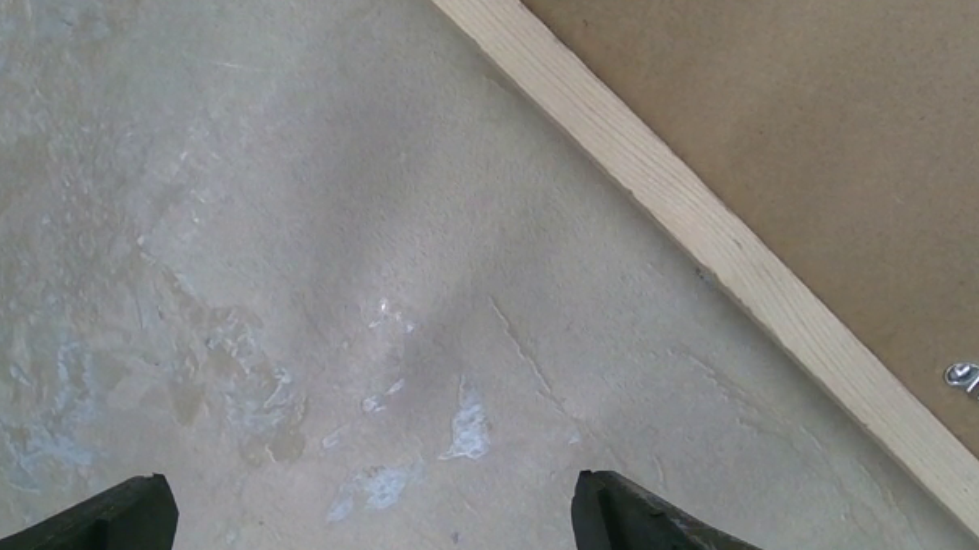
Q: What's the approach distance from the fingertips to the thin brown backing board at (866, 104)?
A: 9.3 centimetres
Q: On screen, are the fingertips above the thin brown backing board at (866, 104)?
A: no
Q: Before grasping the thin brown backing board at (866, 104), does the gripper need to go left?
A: no
